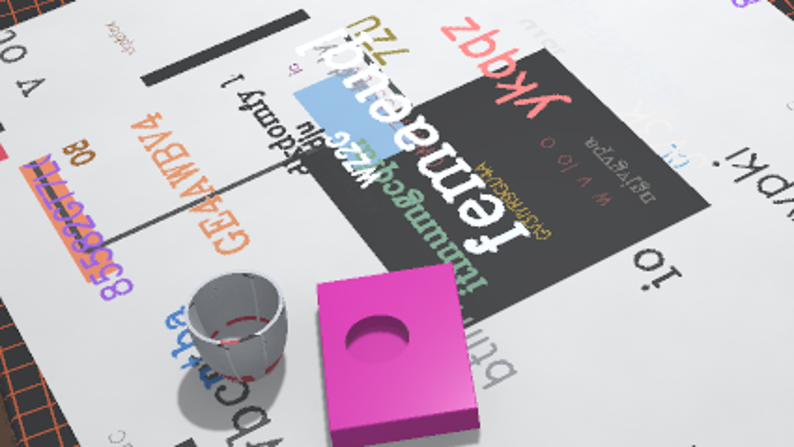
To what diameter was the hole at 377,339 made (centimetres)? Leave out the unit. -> 3.0
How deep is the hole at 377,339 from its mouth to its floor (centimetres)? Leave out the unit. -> 0.8
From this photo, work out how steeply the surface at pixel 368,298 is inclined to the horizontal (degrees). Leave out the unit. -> 0
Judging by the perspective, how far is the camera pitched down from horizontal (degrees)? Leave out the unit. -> 44
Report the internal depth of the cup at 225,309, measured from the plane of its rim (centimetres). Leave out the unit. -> 2.9
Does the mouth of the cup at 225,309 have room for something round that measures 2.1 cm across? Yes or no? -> yes
